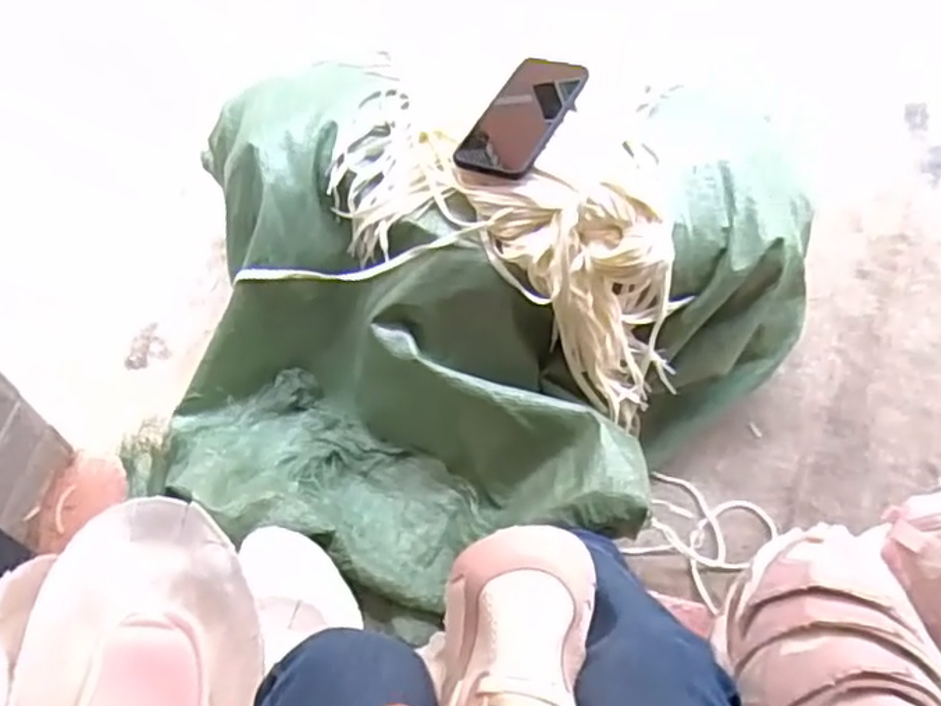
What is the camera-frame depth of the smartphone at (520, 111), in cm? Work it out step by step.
Edges: (565, 62), (483, 173)
True span parallel to the image plane: about 14.1 cm
Span in the image = sqrt((565 - 483)^2 + (173 - 62)^2) = 138 px
Focal length: about 820 px
Distance from the camera = focal length * true span / span in the image = 820 * 14.1 / 138 = 83.8 cm
